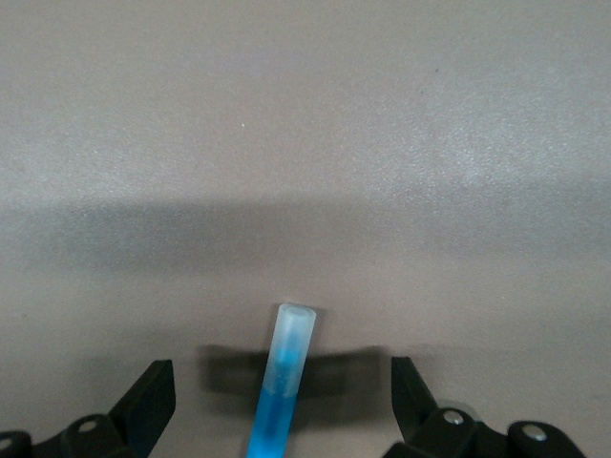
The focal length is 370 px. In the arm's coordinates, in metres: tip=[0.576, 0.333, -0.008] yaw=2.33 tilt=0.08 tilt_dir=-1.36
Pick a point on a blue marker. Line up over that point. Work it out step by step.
Blue marker: pixel (280, 391)
Spot straight below the gripper: (283, 364)
Error right in the image ≈ 0.001 m
Error up in the image ≈ -0.005 m
Image right, in the arm's axes = (cos(yaw), sin(yaw)) = (cos(2.33), sin(2.33)) = (-0.688, 0.725)
Image up, in the arm's axes = (-sin(yaw), cos(yaw)) = (-0.725, -0.688)
Move = error right × image right + error up × image up = 0.001 × (-0.688, 0.725) + (-0.005) × (-0.725, -0.688) = (0.003, 0.004) m
New position = tip + move = (0.576, 0.333) + (0.003, 0.004) = (0.579, 0.337) m
Distance to move = √(0.003² + 0.004²) = 0.005 m
Lined up before the move (within 0.02 m)? 0.005 < 0.02, so yes
